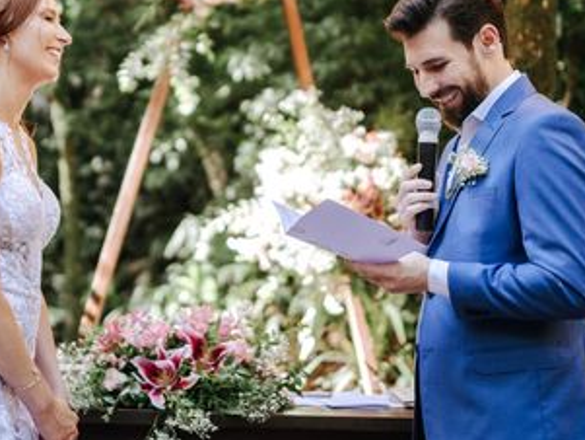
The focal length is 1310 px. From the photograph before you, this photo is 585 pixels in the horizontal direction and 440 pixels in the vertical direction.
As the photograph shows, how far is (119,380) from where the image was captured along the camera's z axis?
13.6 ft

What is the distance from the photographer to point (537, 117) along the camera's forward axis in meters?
2.58

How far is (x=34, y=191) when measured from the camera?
2.84 metres

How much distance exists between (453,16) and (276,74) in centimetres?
582

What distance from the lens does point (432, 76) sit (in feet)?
9.06

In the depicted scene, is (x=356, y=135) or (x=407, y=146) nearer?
(x=356, y=135)

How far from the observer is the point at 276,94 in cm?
703

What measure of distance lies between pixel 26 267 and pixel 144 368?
1333mm

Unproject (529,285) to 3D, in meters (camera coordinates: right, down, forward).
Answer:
(0.44, 0.12, 2.48)

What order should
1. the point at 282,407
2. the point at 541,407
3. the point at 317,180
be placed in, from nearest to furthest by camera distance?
the point at 541,407 < the point at 282,407 < the point at 317,180

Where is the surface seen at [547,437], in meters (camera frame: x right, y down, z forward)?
(0.48, 0.41, 2.58)

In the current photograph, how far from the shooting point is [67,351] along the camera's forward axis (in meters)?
4.72

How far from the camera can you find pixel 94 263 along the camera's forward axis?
10065mm

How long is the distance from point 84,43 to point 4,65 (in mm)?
6337

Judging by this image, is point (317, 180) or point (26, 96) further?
point (317, 180)

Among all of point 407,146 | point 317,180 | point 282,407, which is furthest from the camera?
point 407,146

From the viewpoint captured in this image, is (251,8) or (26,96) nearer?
(26,96)

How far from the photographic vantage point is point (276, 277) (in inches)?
269

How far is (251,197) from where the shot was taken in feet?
27.3

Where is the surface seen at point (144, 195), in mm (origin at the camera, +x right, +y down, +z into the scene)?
(-1100, -180, 9742)

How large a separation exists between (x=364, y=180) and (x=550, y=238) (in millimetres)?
3163

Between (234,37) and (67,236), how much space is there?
2.03m

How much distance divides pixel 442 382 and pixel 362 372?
3.02m
